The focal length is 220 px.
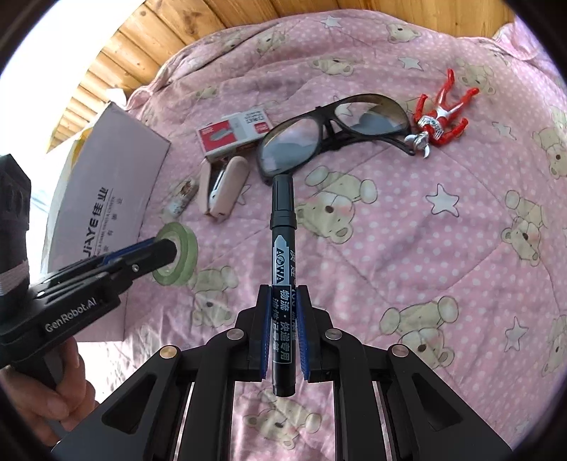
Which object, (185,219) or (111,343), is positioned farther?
(111,343)

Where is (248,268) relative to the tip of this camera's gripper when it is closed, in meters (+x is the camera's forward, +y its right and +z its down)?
(0.048, -0.028, -0.009)

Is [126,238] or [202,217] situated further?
[126,238]

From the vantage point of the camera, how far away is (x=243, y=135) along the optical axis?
184mm

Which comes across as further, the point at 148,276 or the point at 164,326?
the point at 148,276

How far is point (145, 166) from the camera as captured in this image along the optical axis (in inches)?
9.70

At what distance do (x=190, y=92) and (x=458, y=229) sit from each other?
40.4 cm

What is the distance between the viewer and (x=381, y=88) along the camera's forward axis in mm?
166

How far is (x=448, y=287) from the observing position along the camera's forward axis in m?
0.114

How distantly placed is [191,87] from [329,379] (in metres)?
0.416

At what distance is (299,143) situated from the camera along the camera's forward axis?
0.166 metres

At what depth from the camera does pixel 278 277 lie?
0.388ft

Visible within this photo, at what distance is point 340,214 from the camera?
0.520ft

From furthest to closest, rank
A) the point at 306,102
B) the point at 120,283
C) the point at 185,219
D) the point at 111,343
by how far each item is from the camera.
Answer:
the point at 111,343 → the point at 185,219 → the point at 306,102 → the point at 120,283

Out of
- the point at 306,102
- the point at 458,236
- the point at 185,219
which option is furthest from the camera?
the point at 185,219

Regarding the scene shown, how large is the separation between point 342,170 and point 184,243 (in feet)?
0.433

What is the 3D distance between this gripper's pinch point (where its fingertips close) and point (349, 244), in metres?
0.060

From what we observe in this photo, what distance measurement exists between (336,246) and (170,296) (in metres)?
0.175

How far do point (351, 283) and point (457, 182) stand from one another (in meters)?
0.116

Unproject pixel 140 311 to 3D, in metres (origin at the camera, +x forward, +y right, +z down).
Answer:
(0.223, -0.177, 0.097)

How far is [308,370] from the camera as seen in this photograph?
0.066 m

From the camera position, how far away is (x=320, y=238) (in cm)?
16.0

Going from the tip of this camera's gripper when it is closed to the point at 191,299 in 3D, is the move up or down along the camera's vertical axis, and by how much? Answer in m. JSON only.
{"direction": "down", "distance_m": 0.026}

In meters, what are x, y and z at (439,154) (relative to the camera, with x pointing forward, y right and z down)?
(0.135, 0.129, -0.066)

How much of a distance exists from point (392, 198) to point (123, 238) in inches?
11.98

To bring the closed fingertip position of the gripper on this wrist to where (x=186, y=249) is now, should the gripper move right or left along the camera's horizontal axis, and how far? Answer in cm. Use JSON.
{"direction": "left", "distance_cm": 6.5}

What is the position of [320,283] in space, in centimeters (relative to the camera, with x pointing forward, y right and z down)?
(15.2, 2.8, 3.4)
